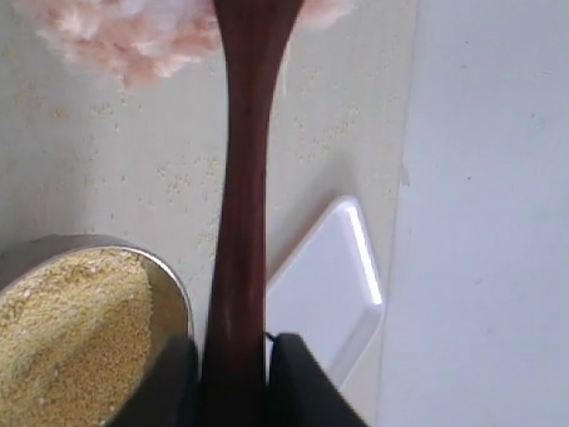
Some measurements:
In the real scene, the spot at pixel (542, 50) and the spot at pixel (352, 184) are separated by 17.7 cm, point to point.
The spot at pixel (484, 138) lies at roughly 55.0 cm from the camera.
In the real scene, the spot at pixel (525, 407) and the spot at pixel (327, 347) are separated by 19.3 cm, point to point.
